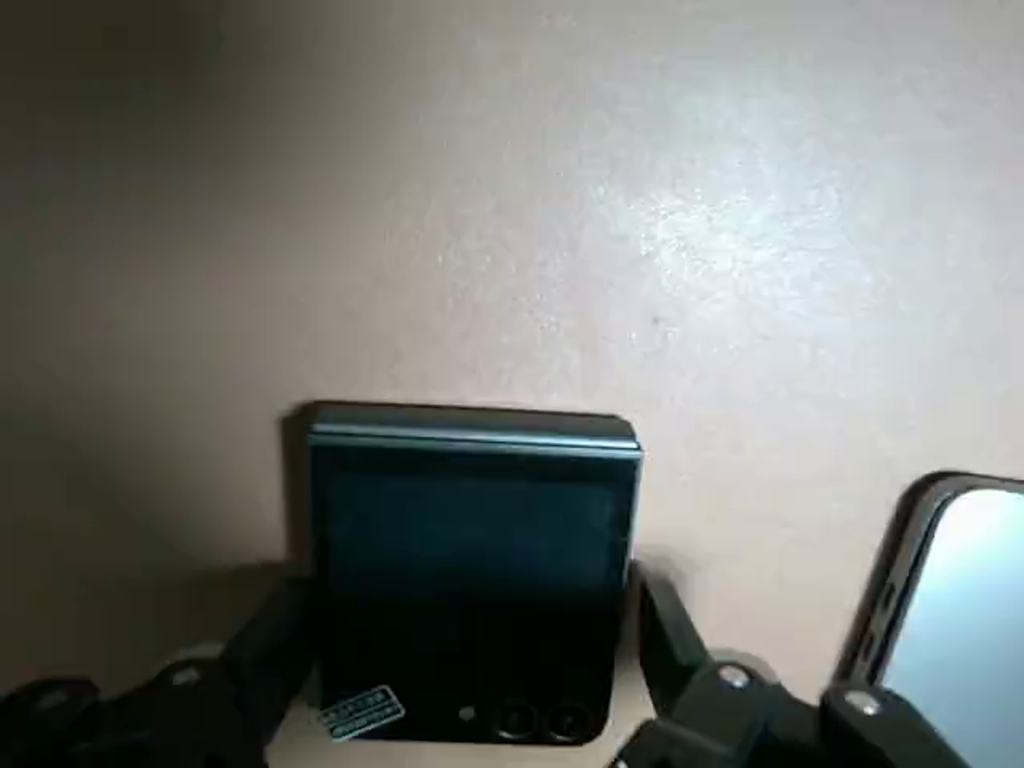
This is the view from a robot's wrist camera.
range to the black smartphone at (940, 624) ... 15.8 cm.
